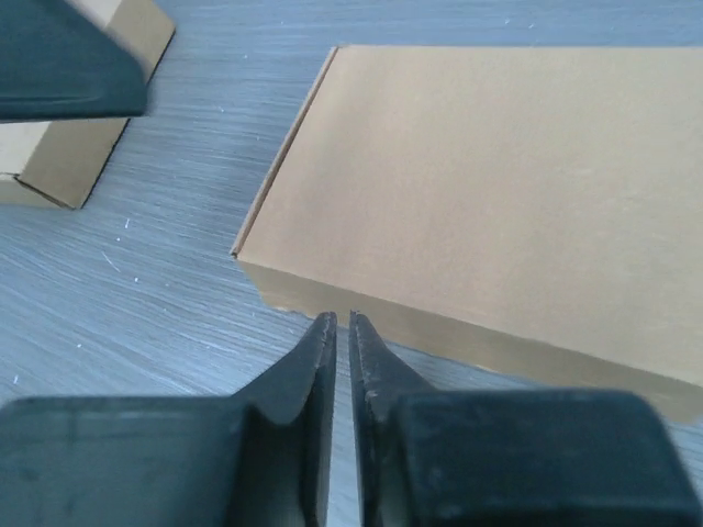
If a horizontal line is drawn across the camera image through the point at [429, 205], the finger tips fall below it.
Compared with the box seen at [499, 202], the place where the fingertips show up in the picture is lower.
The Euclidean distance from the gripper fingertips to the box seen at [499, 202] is 128 millimeters.
